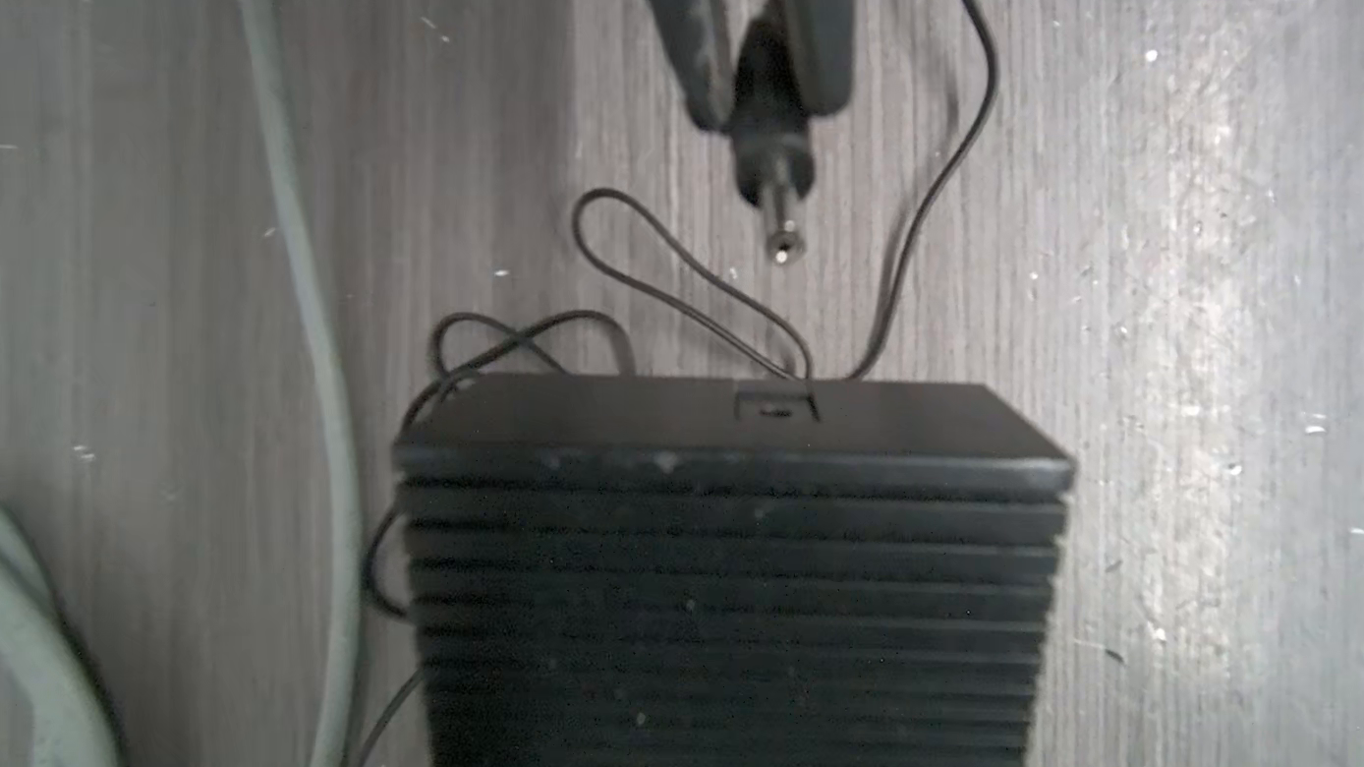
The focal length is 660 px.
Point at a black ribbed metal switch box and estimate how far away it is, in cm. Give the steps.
Position in the image: (734, 580)
Opposite edges: (416, 628), (1041, 643)
Size in pixels = √((1041 − 416)² + (643 − 628)²) = 625 px
True size ≈ 6.4 cm
Distance = focal length × true size / size in pixels = 660 × 6.4 / 625 = 6.8 cm
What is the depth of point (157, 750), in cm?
17.3
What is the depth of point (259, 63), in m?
0.168
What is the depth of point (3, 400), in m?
0.178
